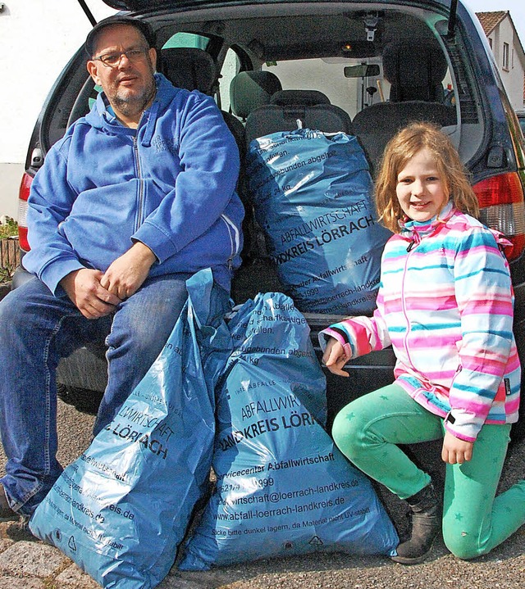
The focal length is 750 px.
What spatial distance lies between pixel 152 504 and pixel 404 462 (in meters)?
0.72

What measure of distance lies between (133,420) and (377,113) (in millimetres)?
1762

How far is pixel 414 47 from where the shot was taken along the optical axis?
3.32 metres

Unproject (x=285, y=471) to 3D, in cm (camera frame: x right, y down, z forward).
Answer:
(6, 49, 208)

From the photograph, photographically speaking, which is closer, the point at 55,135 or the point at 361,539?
the point at 361,539

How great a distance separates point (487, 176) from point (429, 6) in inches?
31.7

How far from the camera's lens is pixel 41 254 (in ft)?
8.34

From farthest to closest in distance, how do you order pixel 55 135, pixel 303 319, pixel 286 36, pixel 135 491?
pixel 286 36 > pixel 55 135 > pixel 303 319 > pixel 135 491

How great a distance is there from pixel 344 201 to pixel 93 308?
36.1 inches

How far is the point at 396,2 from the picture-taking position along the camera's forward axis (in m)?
2.81

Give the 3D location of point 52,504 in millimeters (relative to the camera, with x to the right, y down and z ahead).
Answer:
(-597, 596, 2121)

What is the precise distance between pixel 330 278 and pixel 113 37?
3.91 feet

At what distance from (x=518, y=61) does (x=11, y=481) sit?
138 ft

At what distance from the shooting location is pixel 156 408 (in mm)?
2105

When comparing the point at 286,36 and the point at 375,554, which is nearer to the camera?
the point at 375,554

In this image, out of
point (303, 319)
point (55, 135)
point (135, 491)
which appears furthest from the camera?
point (55, 135)

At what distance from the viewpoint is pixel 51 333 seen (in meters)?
2.45

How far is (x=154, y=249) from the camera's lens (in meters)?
2.41

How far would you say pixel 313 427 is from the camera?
2.17 metres

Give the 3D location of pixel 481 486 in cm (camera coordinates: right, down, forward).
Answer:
(61, 54, 209)

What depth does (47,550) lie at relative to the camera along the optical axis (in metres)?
2.19

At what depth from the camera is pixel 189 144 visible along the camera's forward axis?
260cm

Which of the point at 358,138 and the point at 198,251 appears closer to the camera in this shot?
the point at 198,251
